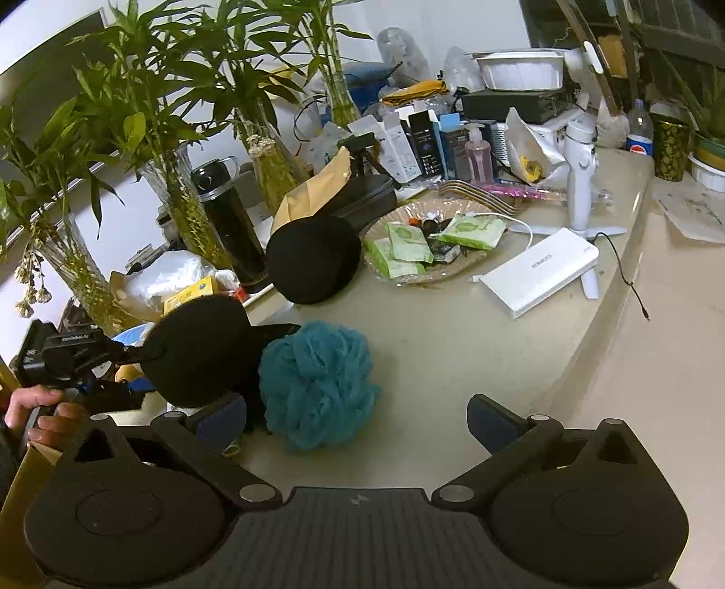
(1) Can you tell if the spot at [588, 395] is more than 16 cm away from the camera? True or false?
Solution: True.
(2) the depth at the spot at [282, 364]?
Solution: 29.2 cm.
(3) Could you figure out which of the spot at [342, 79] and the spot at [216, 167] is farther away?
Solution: The spot at [342, 79].
